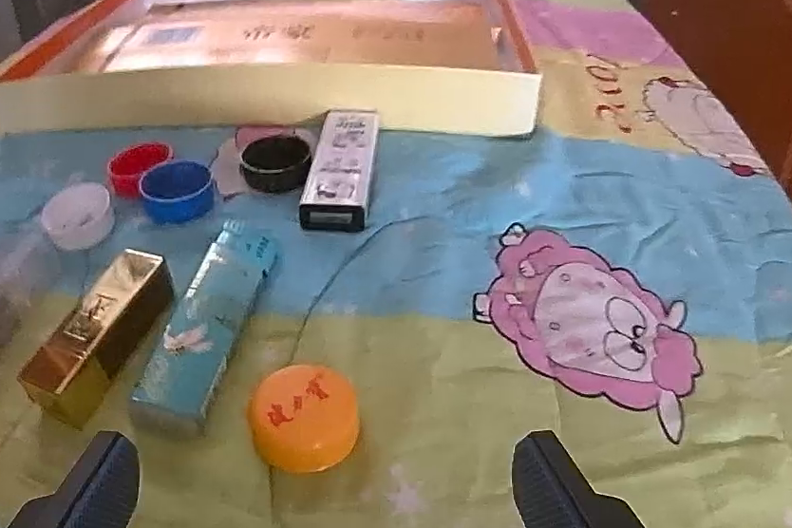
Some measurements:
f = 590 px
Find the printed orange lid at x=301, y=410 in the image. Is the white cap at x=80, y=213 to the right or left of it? left
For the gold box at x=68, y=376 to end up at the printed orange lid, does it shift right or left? right
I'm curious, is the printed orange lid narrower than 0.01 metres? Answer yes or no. no
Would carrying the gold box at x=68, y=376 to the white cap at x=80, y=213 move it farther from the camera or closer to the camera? farther
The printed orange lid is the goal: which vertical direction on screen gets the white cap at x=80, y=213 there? down
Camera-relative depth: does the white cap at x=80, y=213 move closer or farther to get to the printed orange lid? closer
